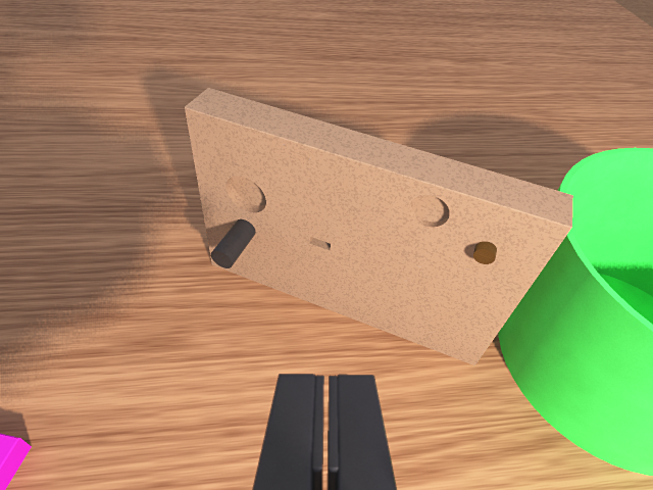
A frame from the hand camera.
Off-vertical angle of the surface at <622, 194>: 4°
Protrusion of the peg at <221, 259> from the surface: 33 mm
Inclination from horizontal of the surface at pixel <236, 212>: 89°
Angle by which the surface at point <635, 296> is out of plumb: 90°
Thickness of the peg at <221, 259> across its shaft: 16 mm
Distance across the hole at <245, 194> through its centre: 30 mm
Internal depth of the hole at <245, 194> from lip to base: 8 mm
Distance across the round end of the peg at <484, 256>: 12 mm
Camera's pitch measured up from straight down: 42°
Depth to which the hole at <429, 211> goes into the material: 4 mm
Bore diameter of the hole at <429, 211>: 22 mm
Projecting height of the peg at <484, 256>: 6 mm
